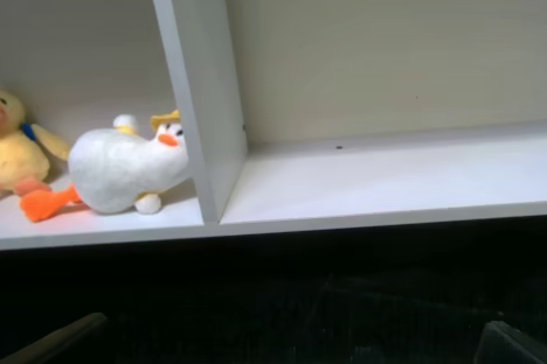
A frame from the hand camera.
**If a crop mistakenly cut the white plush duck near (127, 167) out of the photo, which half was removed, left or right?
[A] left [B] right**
A

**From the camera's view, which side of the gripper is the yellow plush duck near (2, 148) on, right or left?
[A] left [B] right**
A

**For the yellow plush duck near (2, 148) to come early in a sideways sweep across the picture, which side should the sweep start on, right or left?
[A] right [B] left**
B

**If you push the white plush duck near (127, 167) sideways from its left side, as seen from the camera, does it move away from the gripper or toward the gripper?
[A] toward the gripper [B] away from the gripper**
A

